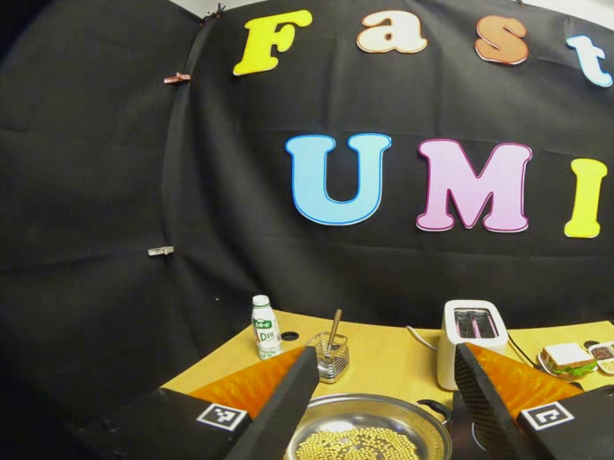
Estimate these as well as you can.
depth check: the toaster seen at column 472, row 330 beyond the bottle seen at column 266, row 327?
no
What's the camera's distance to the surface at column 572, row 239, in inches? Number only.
25.1
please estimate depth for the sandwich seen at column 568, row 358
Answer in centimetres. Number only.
37.9
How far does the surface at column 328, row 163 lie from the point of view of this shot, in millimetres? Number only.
901
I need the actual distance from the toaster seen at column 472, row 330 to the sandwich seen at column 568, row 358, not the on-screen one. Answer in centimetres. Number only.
27.4
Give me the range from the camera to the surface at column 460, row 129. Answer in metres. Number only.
0.735
